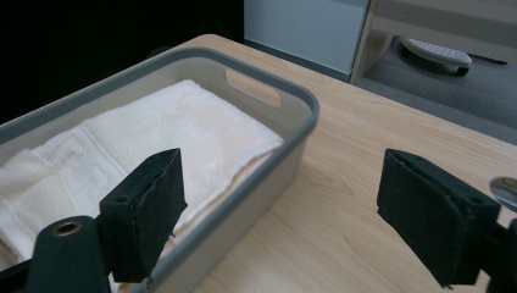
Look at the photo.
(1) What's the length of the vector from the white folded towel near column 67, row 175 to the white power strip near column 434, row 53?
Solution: 1.802 meters.
